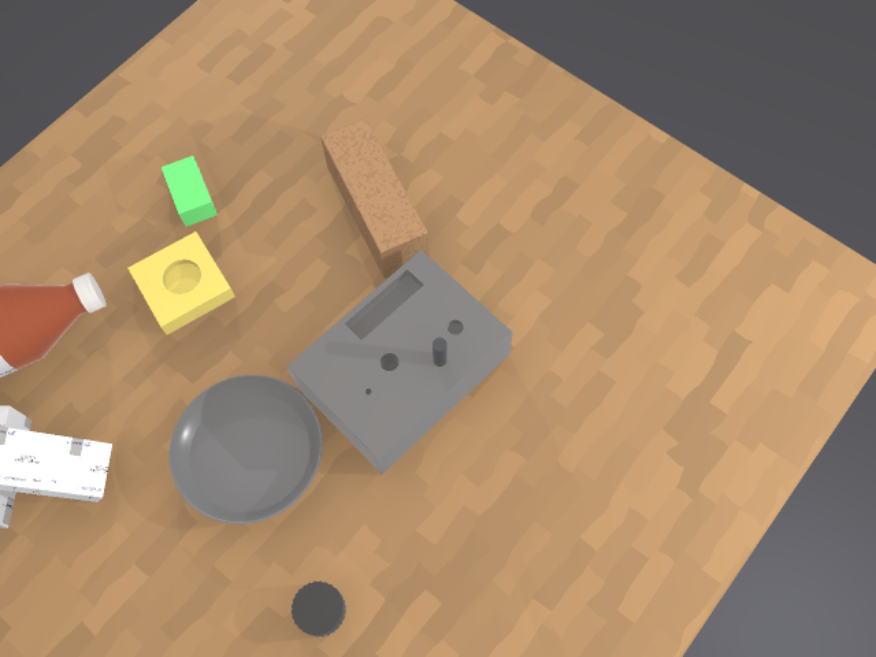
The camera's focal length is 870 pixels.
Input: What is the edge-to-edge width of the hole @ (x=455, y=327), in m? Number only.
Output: 0.013
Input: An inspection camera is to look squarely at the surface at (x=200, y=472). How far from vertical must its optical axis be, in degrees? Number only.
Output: 1
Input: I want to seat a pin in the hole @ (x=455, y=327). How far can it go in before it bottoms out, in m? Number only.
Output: 0.007
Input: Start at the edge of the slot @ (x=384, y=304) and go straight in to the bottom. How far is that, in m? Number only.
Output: 0.009
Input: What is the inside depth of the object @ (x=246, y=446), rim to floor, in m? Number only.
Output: 0.013
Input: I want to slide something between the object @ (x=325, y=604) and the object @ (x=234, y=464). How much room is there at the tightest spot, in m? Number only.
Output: 0.056
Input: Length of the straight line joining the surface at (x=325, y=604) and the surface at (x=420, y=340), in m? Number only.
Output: 0.205
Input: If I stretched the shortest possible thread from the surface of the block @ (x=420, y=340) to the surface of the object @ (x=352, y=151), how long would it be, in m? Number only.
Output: 0.011
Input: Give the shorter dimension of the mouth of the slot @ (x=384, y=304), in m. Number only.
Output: 0.019
